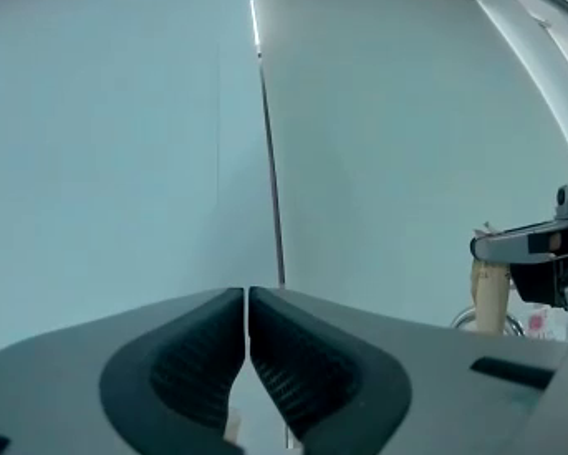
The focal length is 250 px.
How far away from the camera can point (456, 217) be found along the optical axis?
76.6 cm

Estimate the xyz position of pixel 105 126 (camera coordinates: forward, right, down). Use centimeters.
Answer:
(47.1, -42.9, -22.8)

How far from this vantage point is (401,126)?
80.0 cm

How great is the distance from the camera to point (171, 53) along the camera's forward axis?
1.729ft

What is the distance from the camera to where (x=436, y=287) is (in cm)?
70.5

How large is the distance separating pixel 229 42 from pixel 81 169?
0.519 meters

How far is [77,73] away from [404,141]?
1070 millimetres

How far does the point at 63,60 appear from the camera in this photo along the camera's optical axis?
1.562 feet

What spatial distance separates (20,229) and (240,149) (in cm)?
56.2

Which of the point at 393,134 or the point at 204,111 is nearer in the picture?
the point at 204,111

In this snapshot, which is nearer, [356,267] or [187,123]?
[187,123]

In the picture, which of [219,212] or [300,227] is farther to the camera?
[300,227]

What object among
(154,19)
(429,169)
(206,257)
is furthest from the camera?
(429,169)

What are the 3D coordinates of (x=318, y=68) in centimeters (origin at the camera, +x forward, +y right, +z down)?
(79.4, 14.4, -57.0)

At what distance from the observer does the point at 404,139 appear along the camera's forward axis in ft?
2.593

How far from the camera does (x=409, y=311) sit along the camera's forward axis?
0.677 m

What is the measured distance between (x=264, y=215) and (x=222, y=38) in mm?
521

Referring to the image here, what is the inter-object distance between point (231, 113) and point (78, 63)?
530 mm

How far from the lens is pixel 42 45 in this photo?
1.542 ft

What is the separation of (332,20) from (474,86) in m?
0.736

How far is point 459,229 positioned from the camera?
76.1 cm

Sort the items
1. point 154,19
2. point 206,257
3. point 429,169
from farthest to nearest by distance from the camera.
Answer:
point 429,169 > point 154,19 > point 206,257

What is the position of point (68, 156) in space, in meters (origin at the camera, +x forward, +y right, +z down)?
(0.447, -0.510, -0.147)
